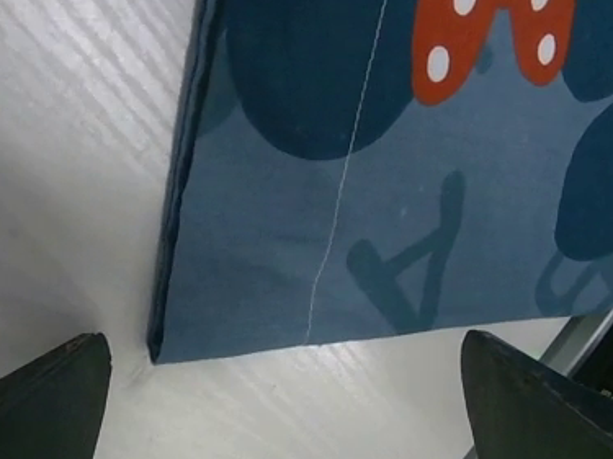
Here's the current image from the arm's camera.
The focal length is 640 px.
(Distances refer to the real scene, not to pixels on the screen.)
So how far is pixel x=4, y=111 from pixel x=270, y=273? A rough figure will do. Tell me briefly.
approx 8 cm
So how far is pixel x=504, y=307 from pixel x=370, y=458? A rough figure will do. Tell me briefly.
approx 8 cm
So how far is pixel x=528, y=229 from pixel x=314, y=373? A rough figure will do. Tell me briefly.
approx 11 cm
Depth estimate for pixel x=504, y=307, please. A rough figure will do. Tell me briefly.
Roughly 25 cm.
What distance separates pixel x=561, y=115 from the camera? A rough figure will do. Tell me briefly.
Somewhere near 23 cm.
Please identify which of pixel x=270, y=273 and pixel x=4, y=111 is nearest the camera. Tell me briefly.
Pixel x=4, y=111 is in front.
